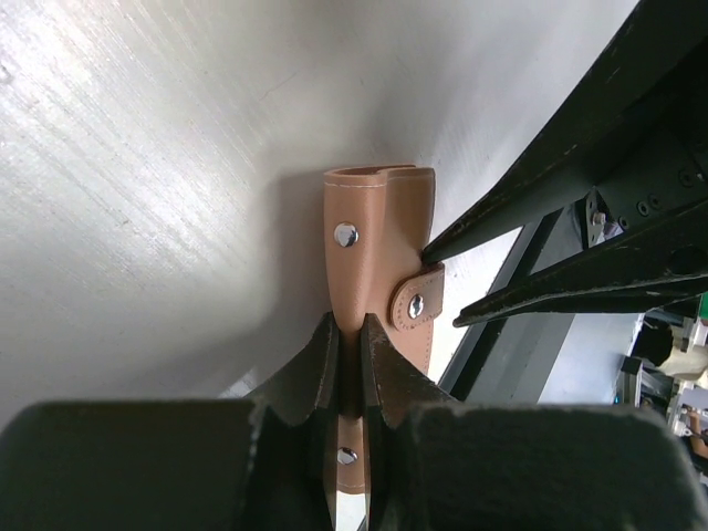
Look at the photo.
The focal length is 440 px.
- How much distance lies between the card holder @ (376, 245) and the point at (341, 318), point to point?
- 24 mm.
- How much distance lies between the point at (453, 114) and the point at (172, 367), point to point?
- 155 mm.
- How much distance lies between the point at (599, 35) and the point at (180, 270), point to point?
- 361 mm.
- How much distance lies between the point at (257, 503) and the point at (410, 194), point to point?
- 126 mm.
- Could you estimate how far the card holder @ (376, 245) is from the camera?
- 127 mm.
- From where this photo was taken, how far away is the point at (180, 270)?
- 111 mm.
- From this vantage point, how far off is the point at (410, 194)?
- 151 mm.
